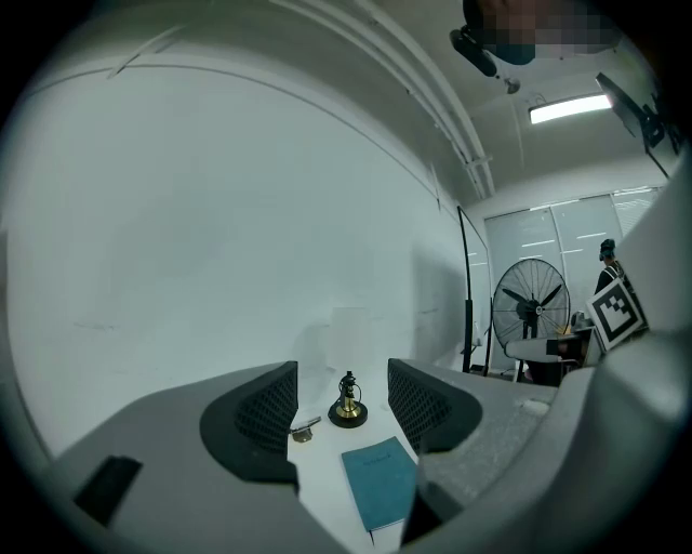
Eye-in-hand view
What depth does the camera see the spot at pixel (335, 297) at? That's 609 mm.
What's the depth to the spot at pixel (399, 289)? Around 875 mm.
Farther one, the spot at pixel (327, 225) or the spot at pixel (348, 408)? I'd go with the spot at pixel (327, 225).
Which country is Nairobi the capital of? Kenya
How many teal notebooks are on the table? There is one teal notebook on the table.
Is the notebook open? No, it's closed.
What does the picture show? A fisheye view past two dark gripper fingers shows a white table with a lamp and a teal book against a white wall, with a large black fan in the background.
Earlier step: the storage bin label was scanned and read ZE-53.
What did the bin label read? The bin label read ZE-53.
